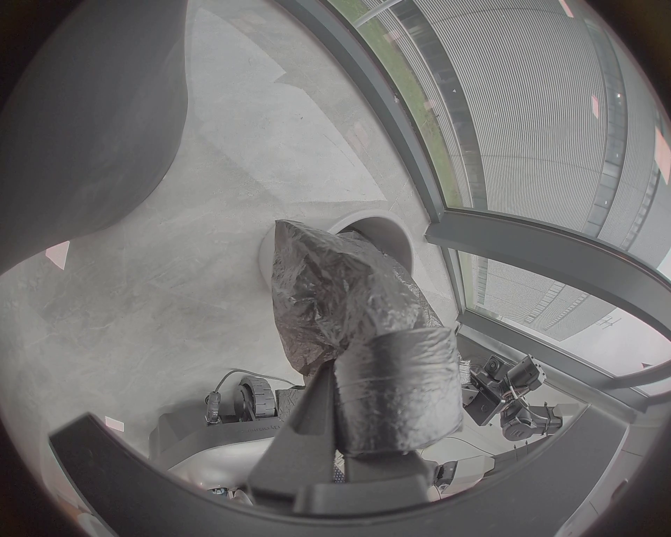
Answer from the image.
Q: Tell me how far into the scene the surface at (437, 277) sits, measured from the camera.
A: The depth is 97.6 cm.
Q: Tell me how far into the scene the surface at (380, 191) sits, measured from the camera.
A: The depth is 52.1 cm.
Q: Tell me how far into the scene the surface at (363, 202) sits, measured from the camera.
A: The depth is 49.6 cm.
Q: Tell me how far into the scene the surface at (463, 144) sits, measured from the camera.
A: The depth is 41.1 cm.
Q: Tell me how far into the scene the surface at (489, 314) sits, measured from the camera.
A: The depth is 139.3 cm.
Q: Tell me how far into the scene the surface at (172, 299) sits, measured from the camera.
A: The depth is 28.1 cm.
